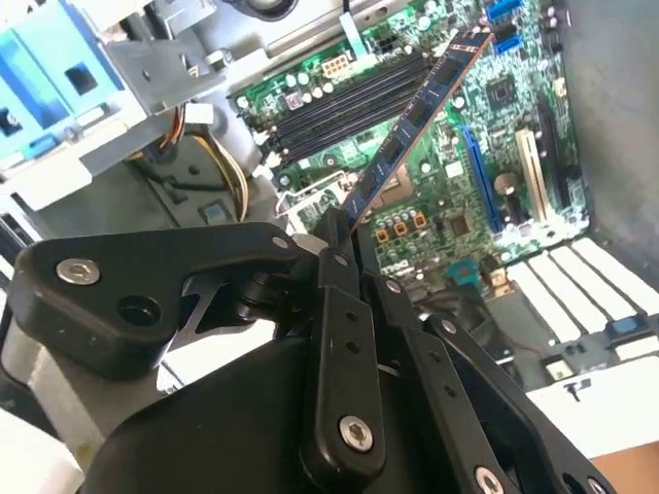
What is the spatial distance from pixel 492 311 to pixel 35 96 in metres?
0.345

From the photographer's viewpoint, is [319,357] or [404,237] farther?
[404,237]

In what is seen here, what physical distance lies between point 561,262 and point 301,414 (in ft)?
1.204

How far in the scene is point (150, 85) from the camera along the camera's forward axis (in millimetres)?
203

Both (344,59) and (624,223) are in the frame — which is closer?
(344,59)

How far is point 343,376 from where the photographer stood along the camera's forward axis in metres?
0.072

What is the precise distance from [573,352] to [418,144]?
19.4 cm

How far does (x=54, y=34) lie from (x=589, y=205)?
404 millimetres

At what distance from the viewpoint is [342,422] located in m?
0.063

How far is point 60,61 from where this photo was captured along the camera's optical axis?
0.170 m

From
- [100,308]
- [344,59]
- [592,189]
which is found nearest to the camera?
[100,308]

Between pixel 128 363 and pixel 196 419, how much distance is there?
1.5cm

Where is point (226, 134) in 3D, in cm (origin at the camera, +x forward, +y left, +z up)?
(34.6, 8.7, 9.5)

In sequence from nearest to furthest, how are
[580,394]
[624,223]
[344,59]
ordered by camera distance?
[580,394]
[344,59]
[624,223]

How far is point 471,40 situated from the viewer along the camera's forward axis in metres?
0.143

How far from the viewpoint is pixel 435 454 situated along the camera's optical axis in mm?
68

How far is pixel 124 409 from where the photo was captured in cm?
6.3

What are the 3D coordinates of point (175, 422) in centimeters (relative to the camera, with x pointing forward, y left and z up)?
(5.9, 2.2, -2.6)

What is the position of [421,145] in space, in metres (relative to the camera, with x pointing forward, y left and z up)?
(0.341, -0.078, 0.084)

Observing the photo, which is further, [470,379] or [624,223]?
[624,223]

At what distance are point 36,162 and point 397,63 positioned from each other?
0.805 feet

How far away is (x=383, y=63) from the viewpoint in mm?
309

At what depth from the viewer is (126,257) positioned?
7.8cm
